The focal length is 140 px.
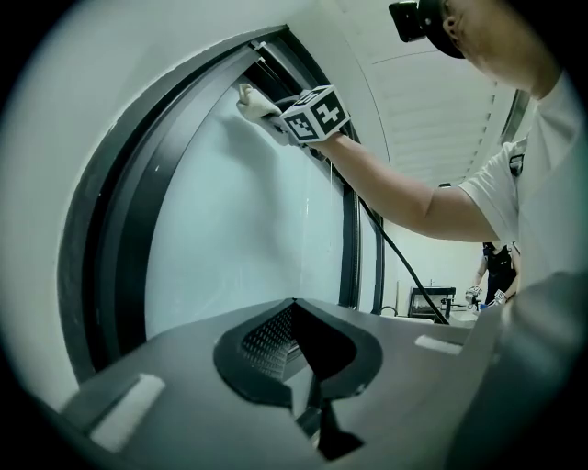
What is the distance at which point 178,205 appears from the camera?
7.81 inches

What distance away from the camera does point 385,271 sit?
8.229ft

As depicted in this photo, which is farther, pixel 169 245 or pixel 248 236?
pixel 248 236

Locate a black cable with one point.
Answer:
[396, 251]

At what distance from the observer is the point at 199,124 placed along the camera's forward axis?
20.3cm

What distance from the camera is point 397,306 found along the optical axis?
7.874ft

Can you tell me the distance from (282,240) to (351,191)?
0.675 meters

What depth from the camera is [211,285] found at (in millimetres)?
232

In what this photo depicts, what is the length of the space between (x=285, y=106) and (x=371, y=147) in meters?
2.029

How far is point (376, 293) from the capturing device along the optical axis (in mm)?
2028

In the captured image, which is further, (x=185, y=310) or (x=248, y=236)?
(x=248, y=236)

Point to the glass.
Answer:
(239, 211)

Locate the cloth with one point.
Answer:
(251, 99)

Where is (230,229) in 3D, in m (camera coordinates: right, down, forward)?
(-0.133, -0.006, 0.274)

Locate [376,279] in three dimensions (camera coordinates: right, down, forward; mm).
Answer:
(1380, 786, 2072)

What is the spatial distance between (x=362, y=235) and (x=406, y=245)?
112.51 inches

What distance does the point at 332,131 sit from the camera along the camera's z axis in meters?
0.191

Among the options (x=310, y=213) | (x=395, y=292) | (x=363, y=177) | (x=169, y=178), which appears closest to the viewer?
(x=169, y=178)

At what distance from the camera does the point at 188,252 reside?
207 millimetres

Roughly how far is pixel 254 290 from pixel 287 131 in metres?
0.361
